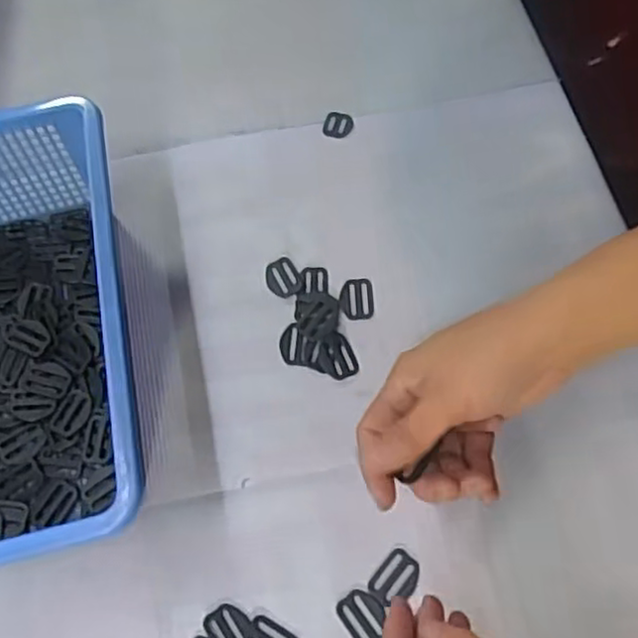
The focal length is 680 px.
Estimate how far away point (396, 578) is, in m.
0.42
